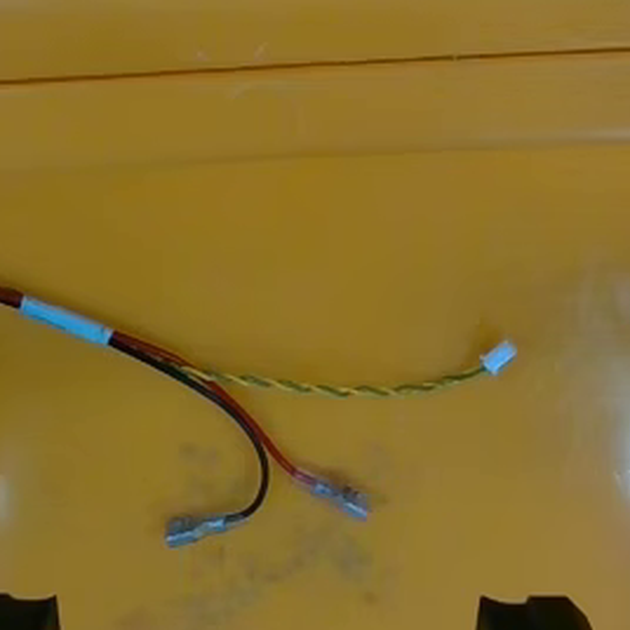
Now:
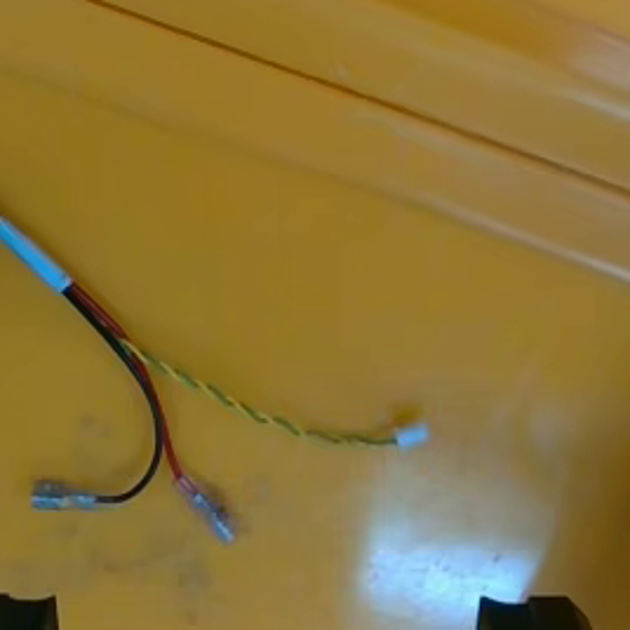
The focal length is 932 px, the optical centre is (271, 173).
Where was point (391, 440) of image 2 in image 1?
[481, 369]
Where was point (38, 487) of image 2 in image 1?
[170, 526]
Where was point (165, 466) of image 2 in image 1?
[276, 467]
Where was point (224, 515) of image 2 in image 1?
[352, 494]
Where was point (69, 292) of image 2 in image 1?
[114, 342]
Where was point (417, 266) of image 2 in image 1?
[433, 193]
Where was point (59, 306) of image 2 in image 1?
[114, 357]
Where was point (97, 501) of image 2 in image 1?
[227, 521]
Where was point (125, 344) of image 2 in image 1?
[187, 370]
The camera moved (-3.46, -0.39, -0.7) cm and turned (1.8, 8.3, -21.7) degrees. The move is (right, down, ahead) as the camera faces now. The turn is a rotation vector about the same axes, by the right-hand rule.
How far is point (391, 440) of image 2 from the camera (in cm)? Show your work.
Match in image 1: (481, 369)
Lens distortion: small
With the camera's turn undone = (481, 369) rotated by (-1.8, -8.3, 21.7) degrees = (256, 434)
Disparity in x = 256 - 391 = -135 px
Pixels from centre = 256 - 271 = -15 px
Depth = (focal length * move right - pixels from centre * move ahead) / disparity = (932 * (-3.46) - (-15) * (-0.7)) / (-135) = (-3224.72 - 10.5) / (-135) = -3235.22 / (-135) = 24.0 cm
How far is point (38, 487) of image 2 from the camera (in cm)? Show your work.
Match in image 1: (170, 526)
Lens distortion: small
With the camera's turn undone = (170, 526) rotated by (-1.8, -8.3, 21.7) degrees = (-106, 481)
Disparity in x = -106 - 38 = -144 px
Pixels from centre = -106 - 271 = -377 px
Depth = (focal length * move right - pixels from centre * move ahead) / disparity = (932 * (-3.46) - (-377) * (-0.7)) / (-144) = (-3224.72 - 263.9) / (-144) = -3488.62 / (-144) = 24.2 cm
